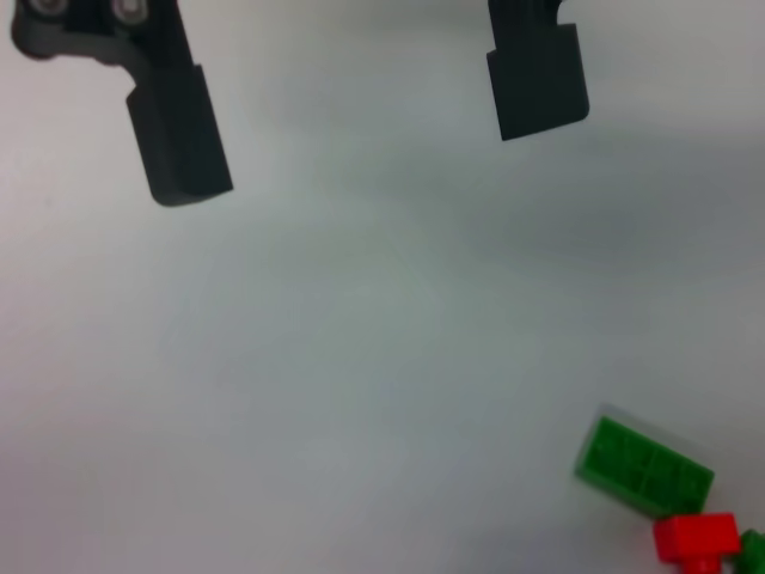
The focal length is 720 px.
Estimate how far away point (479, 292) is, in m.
0.220
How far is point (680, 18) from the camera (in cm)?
27.0
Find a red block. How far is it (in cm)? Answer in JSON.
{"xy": [695, 543], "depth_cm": 17.7}
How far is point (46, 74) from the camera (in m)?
0.249
